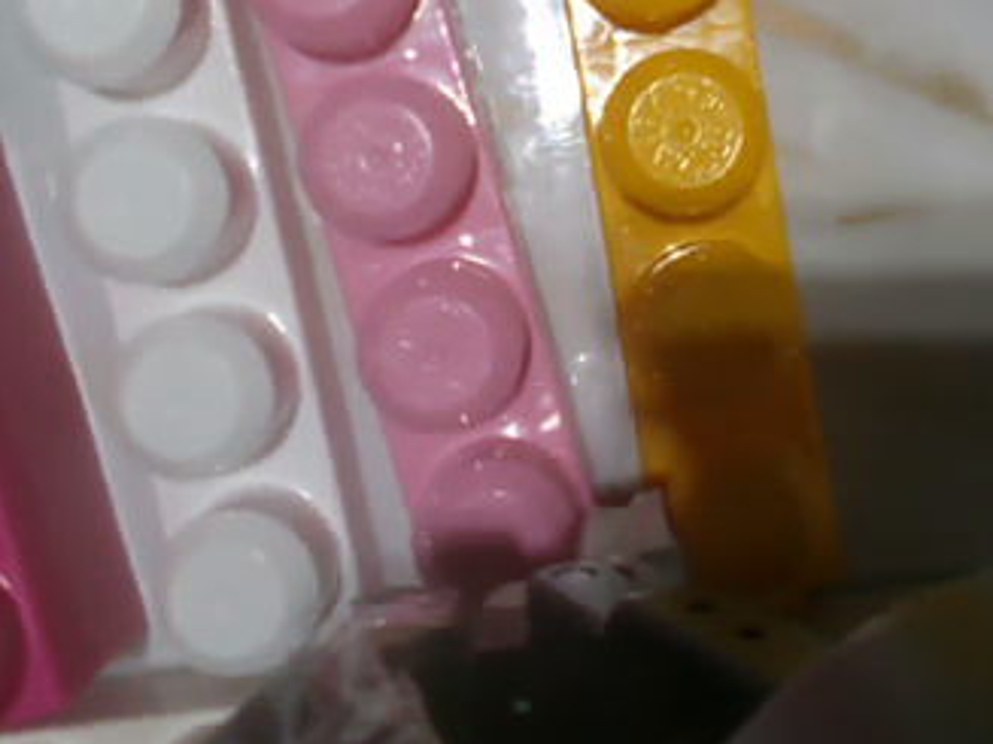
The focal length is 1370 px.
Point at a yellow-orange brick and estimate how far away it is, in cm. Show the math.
Position in the image: (696, 204)
Edge pixels: (609, 242), (777, 213)
Apparent size = √((777 - 609)² + (242 - 213)²) = 170 px
Actual size ≈ 2.8 cm
Depth = focal length · actual size / apparent size = 1370 · 2.8 / 170 = 22.6 cm
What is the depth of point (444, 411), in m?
0.218
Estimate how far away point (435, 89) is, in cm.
22.3
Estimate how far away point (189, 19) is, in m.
0.224
